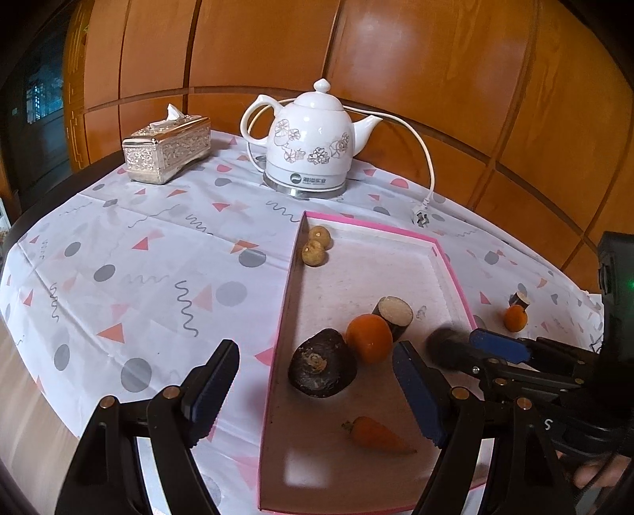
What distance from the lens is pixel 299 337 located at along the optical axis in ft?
0.655

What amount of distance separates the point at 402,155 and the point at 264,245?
0.358 meters

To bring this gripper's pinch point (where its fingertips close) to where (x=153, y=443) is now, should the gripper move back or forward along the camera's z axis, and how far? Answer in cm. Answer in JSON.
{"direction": "back", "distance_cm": 8.5}

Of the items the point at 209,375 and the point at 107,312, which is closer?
the point at 209,375

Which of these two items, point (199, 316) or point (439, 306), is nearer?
point (199, 316)

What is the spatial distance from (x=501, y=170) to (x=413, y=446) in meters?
0.539

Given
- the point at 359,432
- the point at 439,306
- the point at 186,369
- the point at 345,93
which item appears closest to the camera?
the point at 359,432

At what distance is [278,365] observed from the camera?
176 millimetres

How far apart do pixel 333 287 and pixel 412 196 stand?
0.329m

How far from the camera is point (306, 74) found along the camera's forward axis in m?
0.380

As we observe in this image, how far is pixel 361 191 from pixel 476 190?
26.7 centimetres

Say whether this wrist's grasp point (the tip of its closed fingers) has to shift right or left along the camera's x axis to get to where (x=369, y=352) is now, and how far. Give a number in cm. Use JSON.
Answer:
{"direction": "right", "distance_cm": 4.0}

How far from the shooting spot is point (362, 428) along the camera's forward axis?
0.447 feet

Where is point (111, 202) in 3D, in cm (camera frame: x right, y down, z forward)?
(-35.8, -13.0, 30.2)

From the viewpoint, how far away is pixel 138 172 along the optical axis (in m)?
0.346

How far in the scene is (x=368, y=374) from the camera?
185 millimetres

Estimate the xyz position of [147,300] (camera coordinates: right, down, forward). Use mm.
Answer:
(-164, 24, 197)

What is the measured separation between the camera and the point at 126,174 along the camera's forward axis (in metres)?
0.382

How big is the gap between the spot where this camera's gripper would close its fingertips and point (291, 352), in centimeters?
6.6

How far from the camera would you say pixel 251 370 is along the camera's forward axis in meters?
0.174

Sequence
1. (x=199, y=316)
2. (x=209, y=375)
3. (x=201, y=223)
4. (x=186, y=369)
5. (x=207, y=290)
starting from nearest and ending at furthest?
(x=209, y=375)
(x=186, y=369)
(x=199, y=316)
(x=207, y=290)
(x=201, y=223)

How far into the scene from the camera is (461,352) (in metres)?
0.134

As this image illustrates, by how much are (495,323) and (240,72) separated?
69.3 centimetres

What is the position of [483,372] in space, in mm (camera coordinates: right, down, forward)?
(98, 56, 108)

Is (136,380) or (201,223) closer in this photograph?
(136,380)

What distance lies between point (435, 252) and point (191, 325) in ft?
0.980

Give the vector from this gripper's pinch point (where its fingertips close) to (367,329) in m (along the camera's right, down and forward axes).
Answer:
(0.040, 0.005, 0.044)
